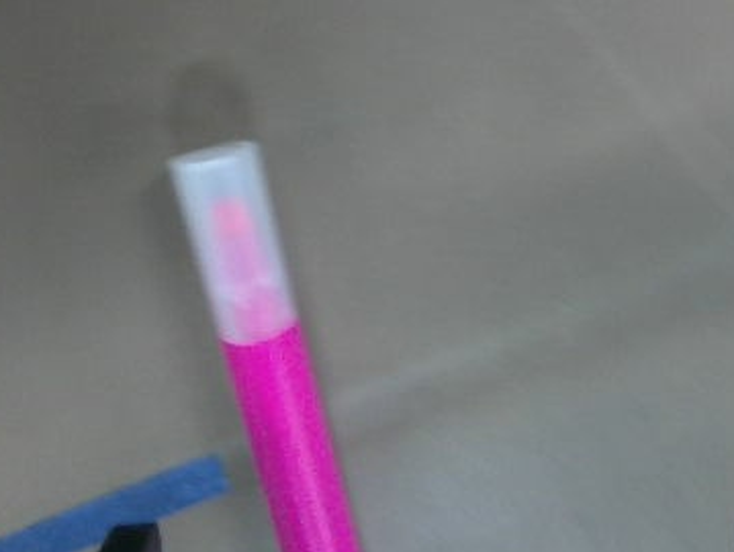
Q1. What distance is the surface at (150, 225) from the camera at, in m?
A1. 0.206 meters

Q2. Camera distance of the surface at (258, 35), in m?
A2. 0.193 meters

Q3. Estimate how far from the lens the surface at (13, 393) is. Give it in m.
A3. 0.217 meters

